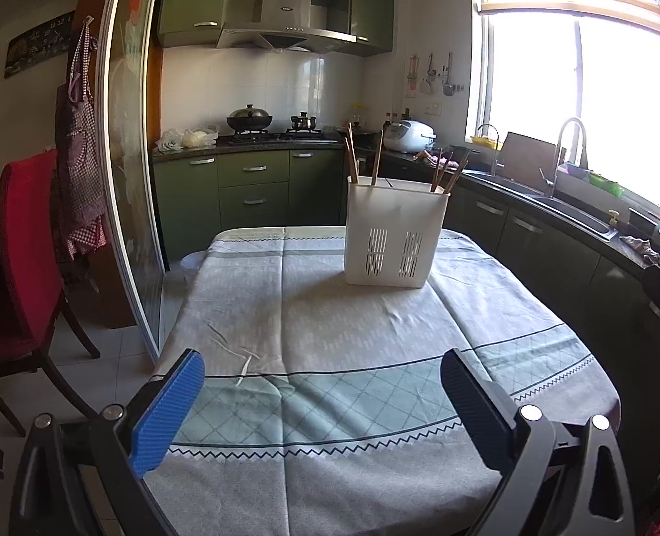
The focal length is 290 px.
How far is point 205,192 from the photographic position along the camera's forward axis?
1.641 metres

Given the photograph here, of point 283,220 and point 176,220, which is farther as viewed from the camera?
point 283,220

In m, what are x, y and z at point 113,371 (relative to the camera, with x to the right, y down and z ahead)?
(-0.985, 0.472, 0.983)

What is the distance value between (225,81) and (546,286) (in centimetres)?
236.5

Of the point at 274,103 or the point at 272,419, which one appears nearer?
the point at 272,419

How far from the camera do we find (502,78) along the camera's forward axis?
4.266ft

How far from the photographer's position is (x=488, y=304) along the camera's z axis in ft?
1.383

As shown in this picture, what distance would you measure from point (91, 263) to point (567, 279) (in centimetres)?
194.2

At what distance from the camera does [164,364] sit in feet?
0.899

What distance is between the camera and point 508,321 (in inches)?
15.17

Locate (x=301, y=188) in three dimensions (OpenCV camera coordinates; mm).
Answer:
(-193, -546, 1913)

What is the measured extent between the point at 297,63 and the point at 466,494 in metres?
2.603

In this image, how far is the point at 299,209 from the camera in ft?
6.550

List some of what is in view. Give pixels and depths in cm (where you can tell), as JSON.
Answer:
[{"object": "white slotted utensil holder", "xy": [395, 235], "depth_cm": 40.5}, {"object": "red chair", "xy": [24, 256]}, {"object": "glass sliding door", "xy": [130, 176]}, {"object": "patterned tablecloth", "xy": [324, 340], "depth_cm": 33.8}]

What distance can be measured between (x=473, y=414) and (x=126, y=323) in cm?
163.9

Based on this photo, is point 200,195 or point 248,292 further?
point 200,195

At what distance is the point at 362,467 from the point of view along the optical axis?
0.654ft

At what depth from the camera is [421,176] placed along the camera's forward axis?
51.09 inches
